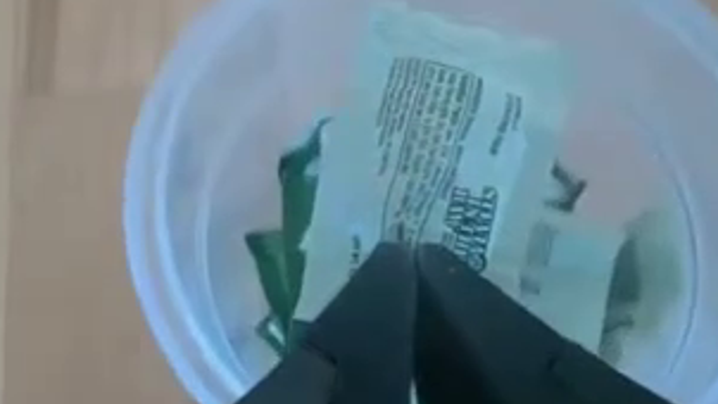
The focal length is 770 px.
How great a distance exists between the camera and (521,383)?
0.230 ft

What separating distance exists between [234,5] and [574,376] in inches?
3.63

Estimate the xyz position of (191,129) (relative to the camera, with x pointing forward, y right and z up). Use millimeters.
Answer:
(131, -29, 13)

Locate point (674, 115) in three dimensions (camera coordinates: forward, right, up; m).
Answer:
(0.142, 0.057, 0.016)

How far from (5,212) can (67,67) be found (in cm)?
4.9

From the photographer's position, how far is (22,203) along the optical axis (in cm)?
21.2

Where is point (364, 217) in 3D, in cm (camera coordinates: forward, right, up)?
(13.2, 0.1, -0.2)

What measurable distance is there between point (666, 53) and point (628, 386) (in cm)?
8.6

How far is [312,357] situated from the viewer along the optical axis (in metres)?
0.074

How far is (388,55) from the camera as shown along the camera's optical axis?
0.452 ft

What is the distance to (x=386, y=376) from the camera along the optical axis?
0.234 feet

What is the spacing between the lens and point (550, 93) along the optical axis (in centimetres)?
13.6

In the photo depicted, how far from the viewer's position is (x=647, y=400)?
6.7 cm

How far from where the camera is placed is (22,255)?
8.11 inches

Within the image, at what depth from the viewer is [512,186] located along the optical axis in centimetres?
13.2

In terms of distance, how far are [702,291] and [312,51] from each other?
0.273 feet

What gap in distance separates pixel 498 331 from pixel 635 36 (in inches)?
3.28
